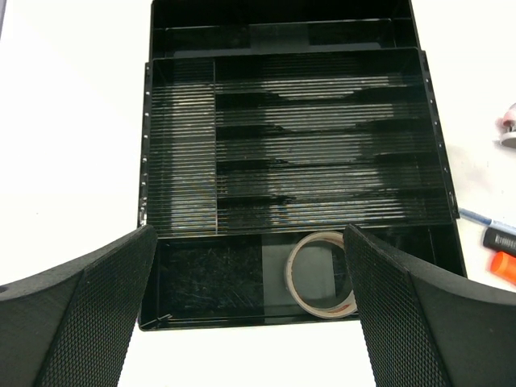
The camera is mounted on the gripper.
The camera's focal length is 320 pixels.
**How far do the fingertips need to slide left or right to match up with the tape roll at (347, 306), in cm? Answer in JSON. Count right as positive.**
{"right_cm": 9.2}

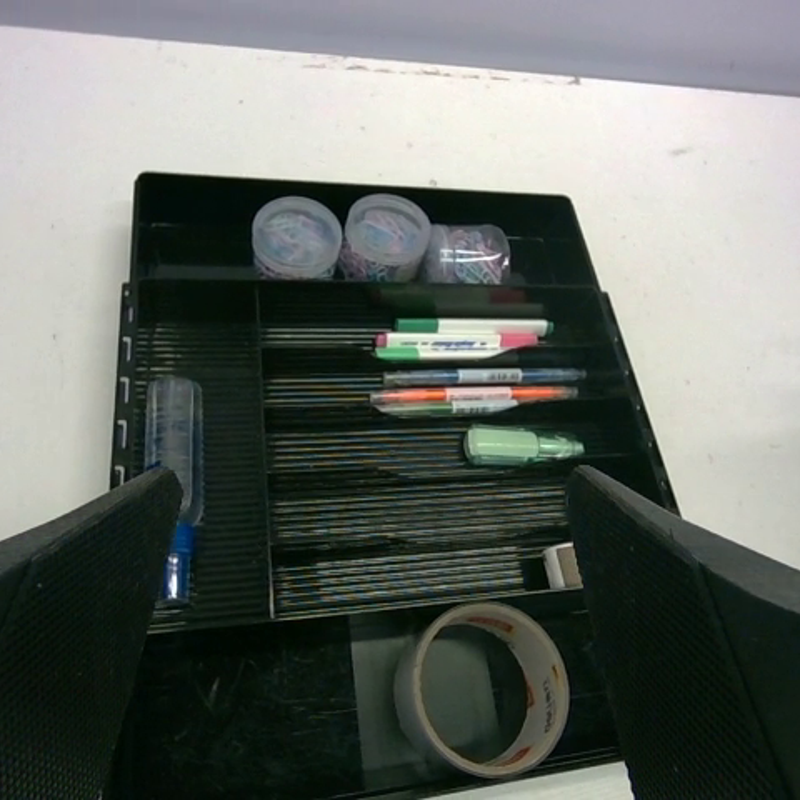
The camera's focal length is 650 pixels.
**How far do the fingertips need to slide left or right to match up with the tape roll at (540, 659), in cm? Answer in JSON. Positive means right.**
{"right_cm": 8.6}

